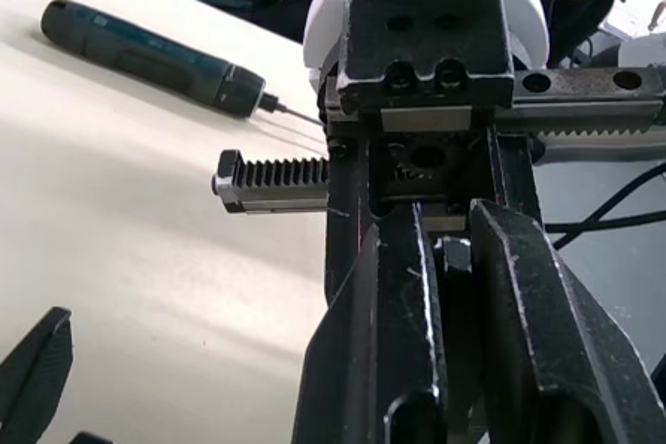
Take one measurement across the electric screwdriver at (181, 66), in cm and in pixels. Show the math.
True size ≈ 3.5 cm
Opposite edges: (173, 90), (188, 48)
Size in the image = √((188 − 173)² + (90 − 48)²) = 45 px
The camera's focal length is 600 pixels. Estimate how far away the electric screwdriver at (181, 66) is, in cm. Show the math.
Distance from the camera = focal length × true size ÷ size in the image = 600 × 3.5 ÷ 45 = 46.7 cm
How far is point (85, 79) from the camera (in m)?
0.424
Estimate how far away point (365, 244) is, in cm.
7.7
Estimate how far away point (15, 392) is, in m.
0.117
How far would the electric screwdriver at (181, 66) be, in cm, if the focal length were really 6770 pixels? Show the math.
Distance from the camera = focal length × true size ÷ size in the image = 6770 × 3.5 ÷ 45 = 526.6 cm
